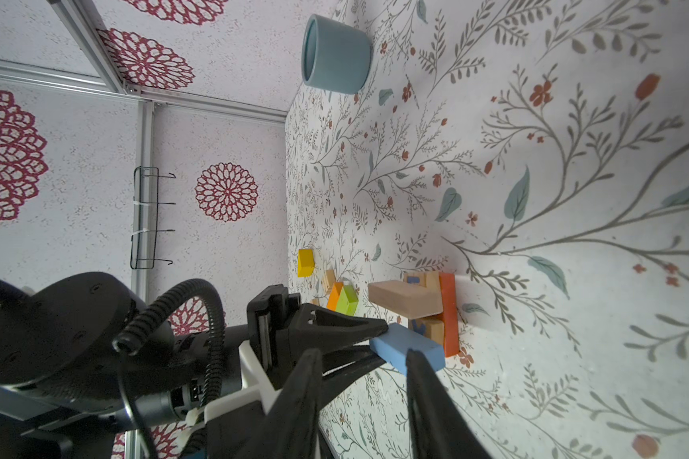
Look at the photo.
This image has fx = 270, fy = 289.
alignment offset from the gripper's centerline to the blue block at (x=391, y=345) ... right: 22 mm / down: 84 mm
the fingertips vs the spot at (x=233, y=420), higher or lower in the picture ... higher
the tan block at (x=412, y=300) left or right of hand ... right
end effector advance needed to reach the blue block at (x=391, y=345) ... 74 mm
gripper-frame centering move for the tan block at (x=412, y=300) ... right: 34 mm / down: 42 mm
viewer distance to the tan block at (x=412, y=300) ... 180 mm
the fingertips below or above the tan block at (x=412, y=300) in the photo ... below
